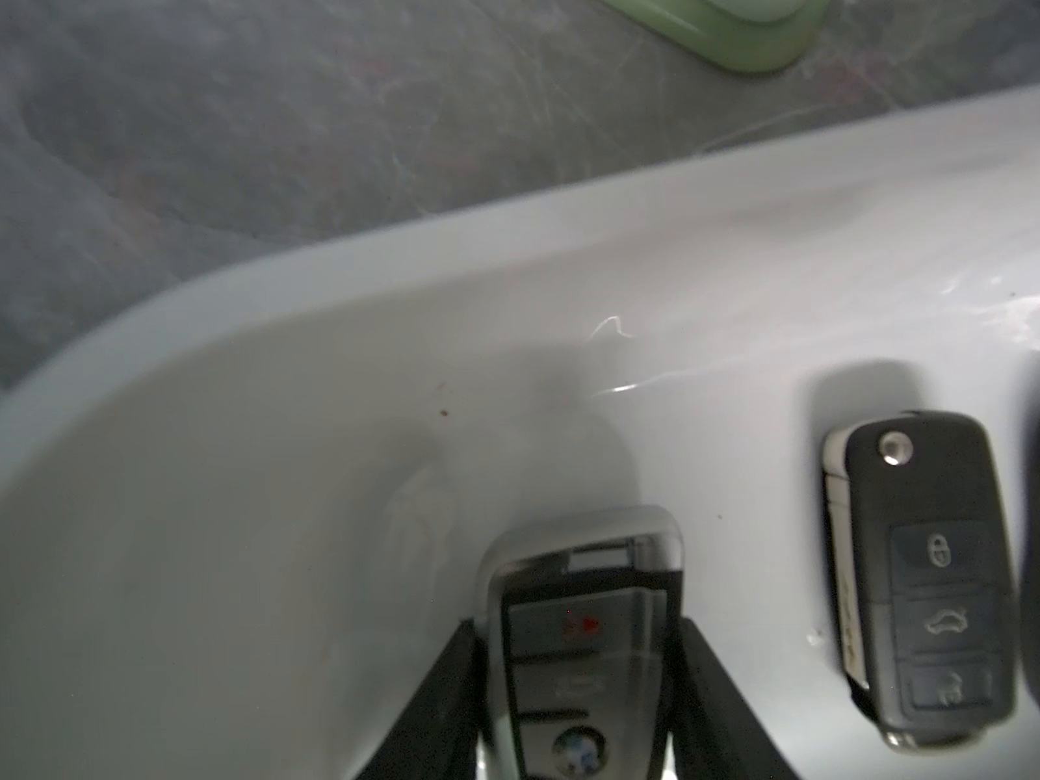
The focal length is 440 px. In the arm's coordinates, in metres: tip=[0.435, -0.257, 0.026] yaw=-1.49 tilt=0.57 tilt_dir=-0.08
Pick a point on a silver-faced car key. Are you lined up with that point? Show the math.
Silver-faced car key: at (579, 580)
Spot straight below the gripper: (583, 639)
Error right in the picture ≈ -0.003 m
Error up in the picture ≈ 0.018 m
Picture right, in the arm's axes = (cos(yaw), sin(yaw)) = (cos(-1.49), sin(-1.49)) = (0.081, -0.997)
Picture up, in the arm's axes = (-sin(yaw), cos(yaw)) = (0.997, 0.081)
Move = error right · picture right + error up · picture up = -0.003 · (0.081, -0.997) + 0.018 · (0.997, 0.081) = (0.018, 0.004) m
Target = tip + move = (0.435, -0.257) + (0.018, 0.004) = (0.453, -0.253) m
Length of the move = √(0.018² + 0.004²) = 0.018 m
Lined up (within 0.02 m)? 0.018 < 0.02, so yes
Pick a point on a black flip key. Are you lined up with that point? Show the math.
Black flip key: at (922, 559)
Spot straight below the gripper: (583, 639)
Error right in the picture ≈ 0.070 m
Error up in the picture ≈ 0.017 m
Picture right, in the arm's axes = (cos(yaw), sin(yaw)) = (cos(-1.49), sin(-1.49)) = (0.081, -0.997)
Picture up, in the arm's axes = (-sin(yaw), cos(yaw)) = (0.997, 0.081)
Move = error right · picture right + error up · picture up = 0.070 · (0.081, -0.997) + 0.017 · (0.997, 0.081) = (0.023, -0.068) m
Target = tip + move = (0.435, -0.257) + (0.023, -0.068) = (0.458, -0.325) m
Length of the move = √(0.023² + (-0.068)²) = 0.072 m
Lined up (within 0.02 m)? 0.072 ≥ 0.02, so no
